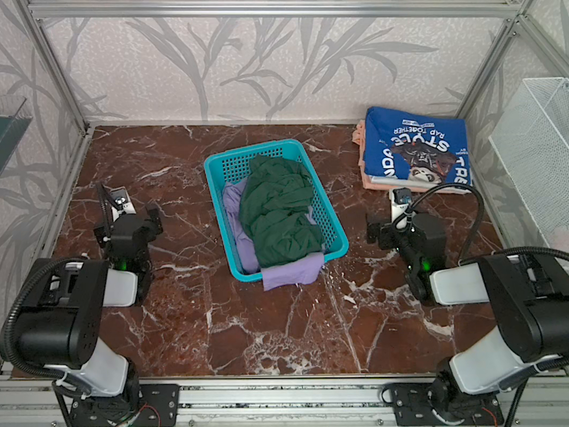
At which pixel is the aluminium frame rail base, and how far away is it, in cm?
(31, 407), 75.9 cm
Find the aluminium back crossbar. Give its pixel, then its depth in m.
(479, 9), 0.967 m
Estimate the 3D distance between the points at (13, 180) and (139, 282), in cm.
47.2
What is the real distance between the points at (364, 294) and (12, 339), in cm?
69.4
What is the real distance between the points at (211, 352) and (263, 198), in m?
0.36
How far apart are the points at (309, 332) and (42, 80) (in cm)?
93.8
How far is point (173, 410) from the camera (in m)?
0.74
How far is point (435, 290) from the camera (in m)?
0.69
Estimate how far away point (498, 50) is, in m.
1.05
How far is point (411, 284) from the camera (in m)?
0.74
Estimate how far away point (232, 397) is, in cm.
76.8
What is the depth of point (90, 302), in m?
0.47
